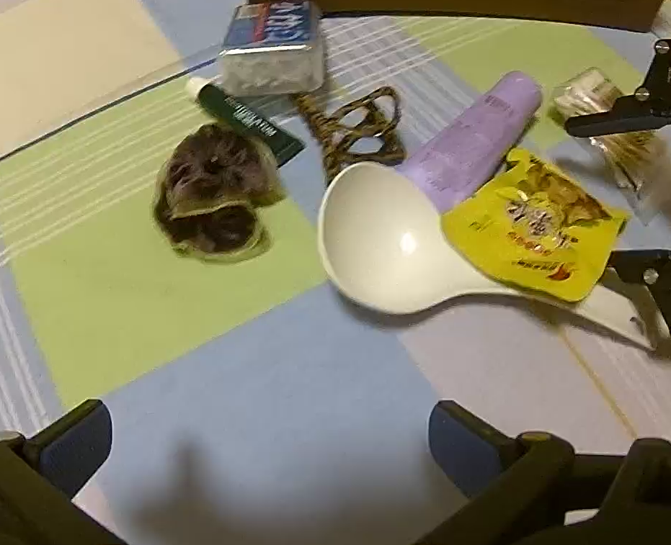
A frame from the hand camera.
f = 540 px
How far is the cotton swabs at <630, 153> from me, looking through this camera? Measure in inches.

About 11.2 in

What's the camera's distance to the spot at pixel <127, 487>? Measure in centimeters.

About 20.5 cm

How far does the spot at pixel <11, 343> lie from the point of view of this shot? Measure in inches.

About 9.0 in

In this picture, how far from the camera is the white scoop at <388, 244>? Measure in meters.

About 0.248 m

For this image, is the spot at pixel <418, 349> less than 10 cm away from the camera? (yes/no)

No

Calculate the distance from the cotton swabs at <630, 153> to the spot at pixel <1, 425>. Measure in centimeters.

About 37.3 cm

